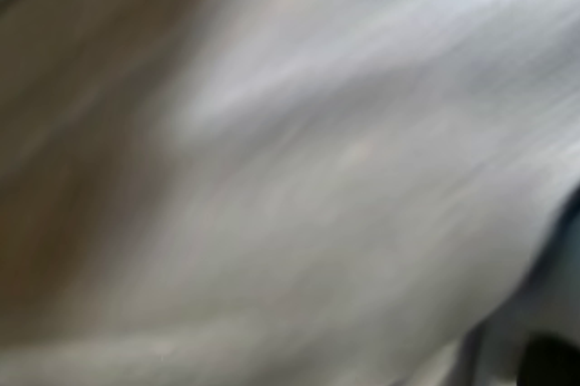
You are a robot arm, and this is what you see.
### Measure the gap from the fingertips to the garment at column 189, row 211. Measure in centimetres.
approx. 3.2 cm

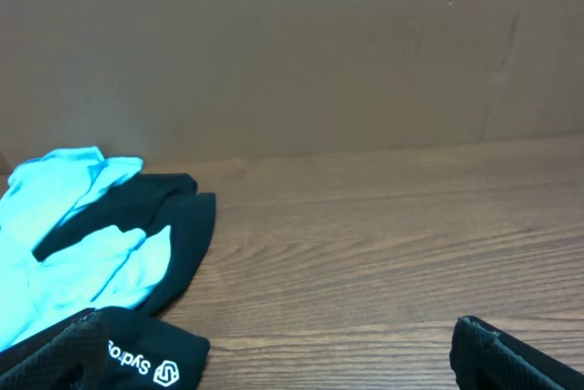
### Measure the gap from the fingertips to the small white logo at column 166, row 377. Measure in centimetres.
approx. 19.9 cm

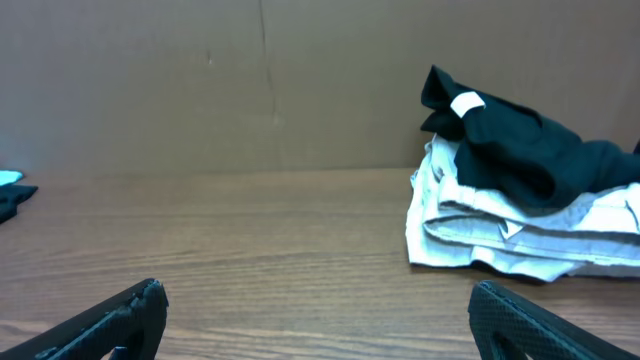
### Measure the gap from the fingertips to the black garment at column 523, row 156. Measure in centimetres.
approx. 28.3 cm

